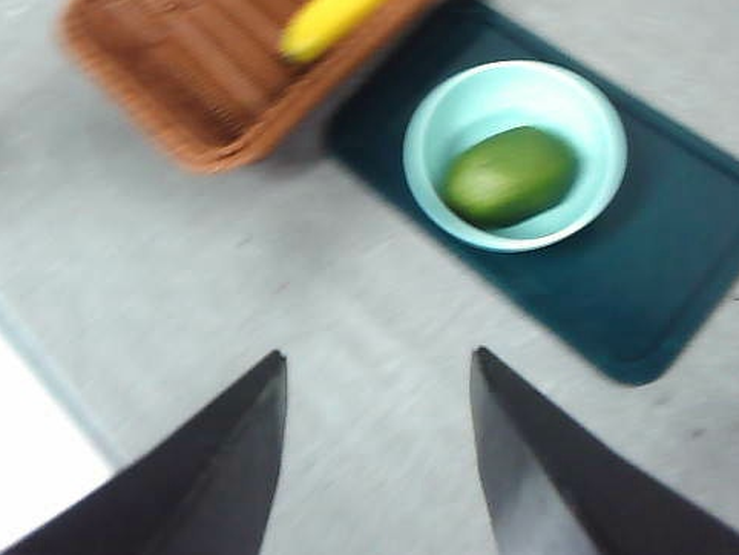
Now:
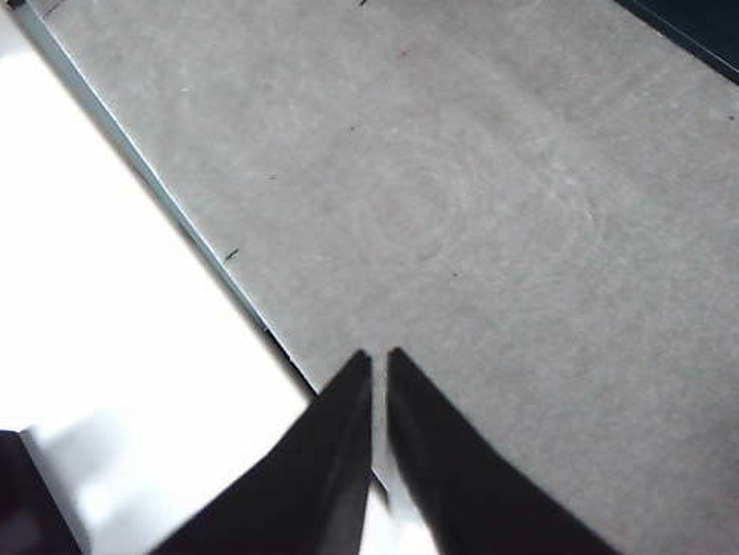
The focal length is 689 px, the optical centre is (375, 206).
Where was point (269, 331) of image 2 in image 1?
hidden
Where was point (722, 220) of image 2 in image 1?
hidden
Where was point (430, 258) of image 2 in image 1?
[309, 470]
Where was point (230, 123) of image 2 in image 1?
[135, 352]
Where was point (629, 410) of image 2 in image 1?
out of view
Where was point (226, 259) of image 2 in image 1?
hidden
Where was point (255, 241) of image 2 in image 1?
hidden
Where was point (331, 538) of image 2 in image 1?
on the gripper
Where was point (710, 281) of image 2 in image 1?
hidden
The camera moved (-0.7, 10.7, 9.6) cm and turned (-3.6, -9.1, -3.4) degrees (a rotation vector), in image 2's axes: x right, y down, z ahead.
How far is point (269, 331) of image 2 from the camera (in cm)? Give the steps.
In image 1: hidden, so can't triangulate
Estimated depth ≈ 34.6 cm
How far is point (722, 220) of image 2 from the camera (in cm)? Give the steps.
In image 1: hidden, so can't triangulate
Estimated depth ≈ 30.3 cm
